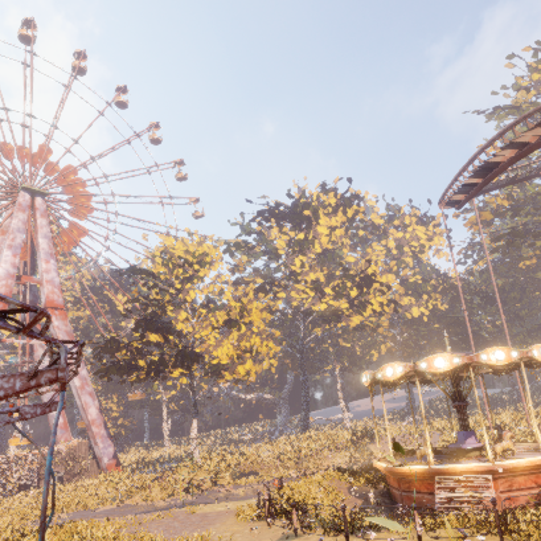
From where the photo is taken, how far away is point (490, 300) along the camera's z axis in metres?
53.0

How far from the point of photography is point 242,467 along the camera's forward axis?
1271 inches

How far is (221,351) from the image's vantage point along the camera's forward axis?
30194mm

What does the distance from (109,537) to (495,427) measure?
16751 mm

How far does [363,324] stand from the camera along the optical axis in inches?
1989

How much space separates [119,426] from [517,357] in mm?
56127

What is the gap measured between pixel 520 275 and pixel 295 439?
4662 centimetres

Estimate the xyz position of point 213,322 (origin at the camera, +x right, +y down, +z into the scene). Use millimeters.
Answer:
(-4450, 4269, 34432)

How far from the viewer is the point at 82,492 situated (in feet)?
99.0

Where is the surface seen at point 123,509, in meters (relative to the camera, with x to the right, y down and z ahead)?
(-8.47, 14.02, 24.48)

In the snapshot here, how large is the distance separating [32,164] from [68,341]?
50235 millimetres

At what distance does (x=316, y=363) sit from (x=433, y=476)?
53.7 m

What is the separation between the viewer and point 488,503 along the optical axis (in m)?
13.1

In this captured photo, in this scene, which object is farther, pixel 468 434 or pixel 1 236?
pixel 1 236

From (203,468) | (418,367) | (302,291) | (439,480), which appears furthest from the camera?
(302,291)

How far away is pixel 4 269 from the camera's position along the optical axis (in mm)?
37656

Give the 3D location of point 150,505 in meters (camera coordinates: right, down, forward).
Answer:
(-7.04, 14.01, 24.78)

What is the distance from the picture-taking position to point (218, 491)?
26.9 m

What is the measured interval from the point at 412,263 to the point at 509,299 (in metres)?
16.8

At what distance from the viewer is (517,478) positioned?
13.2m

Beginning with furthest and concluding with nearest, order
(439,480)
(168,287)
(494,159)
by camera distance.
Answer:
(168,287)
(494,159)
(439,480)

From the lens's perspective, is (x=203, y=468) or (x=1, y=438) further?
(x=1, y=438)

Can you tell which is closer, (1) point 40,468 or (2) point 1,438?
(1) point 40,468
